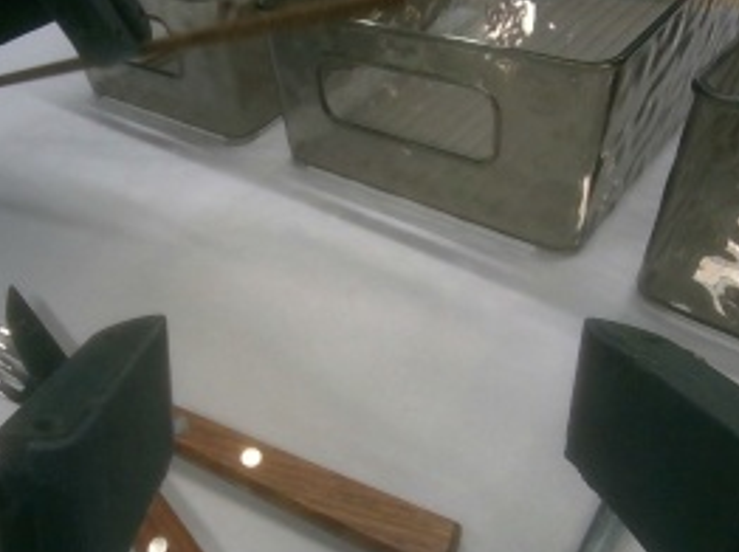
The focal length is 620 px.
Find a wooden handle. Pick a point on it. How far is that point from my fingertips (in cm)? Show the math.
Where the fingertips would meet: at (363, 348), depth ≈ 11.2 cm
Wooden handle: at (370, 516), depth ≈ 16.3 cm
Forward = object depth - fingertip depth = 16.3 - 11.2 = 5.1 cm
Right of the fingertips ≈ 0.6 cm
Down from the fingertips ≈ 4.8 cm
Total distance = √(forward² + right² + down²) = √(5.1² + 0.6² + 4.8²) = 7.0 cm
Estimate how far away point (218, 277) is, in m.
0.26
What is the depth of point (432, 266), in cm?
24.3
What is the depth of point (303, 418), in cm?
20.1
